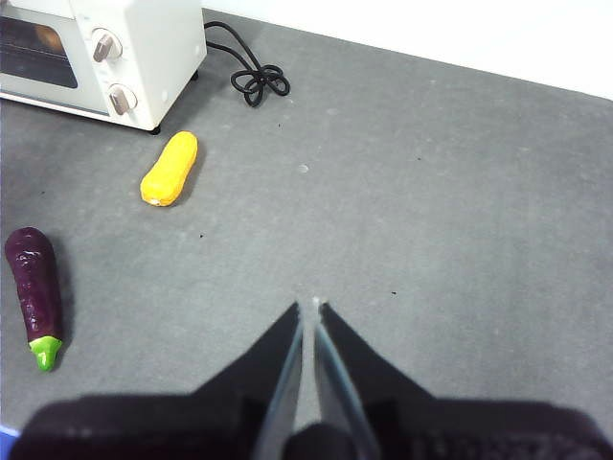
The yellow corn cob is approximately 0.041 metres in width.
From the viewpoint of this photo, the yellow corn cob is 0.538 metres away.
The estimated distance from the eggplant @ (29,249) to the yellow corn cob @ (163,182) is 0.160 metres.
